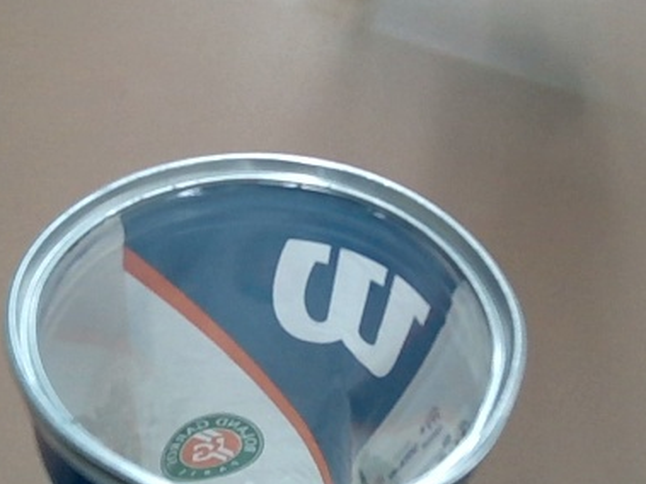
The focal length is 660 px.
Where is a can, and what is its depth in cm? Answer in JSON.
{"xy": [268, 348], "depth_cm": 14.9}
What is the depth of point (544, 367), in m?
0.382
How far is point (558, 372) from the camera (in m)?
0.382
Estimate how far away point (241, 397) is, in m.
0.154
